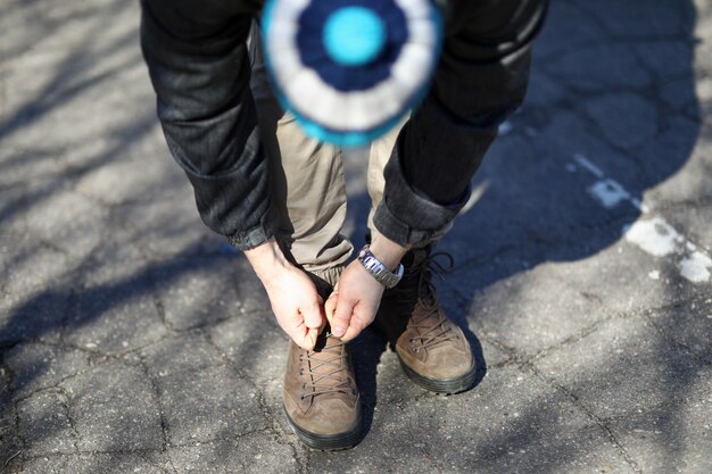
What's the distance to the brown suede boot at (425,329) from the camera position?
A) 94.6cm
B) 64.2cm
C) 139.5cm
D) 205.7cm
D
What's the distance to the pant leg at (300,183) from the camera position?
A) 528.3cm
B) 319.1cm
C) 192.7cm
C
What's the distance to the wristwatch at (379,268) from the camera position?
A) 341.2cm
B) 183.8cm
B
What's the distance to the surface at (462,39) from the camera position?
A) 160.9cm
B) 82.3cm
A
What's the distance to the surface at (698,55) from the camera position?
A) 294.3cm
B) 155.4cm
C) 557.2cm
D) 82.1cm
A
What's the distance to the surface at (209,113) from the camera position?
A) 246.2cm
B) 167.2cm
B
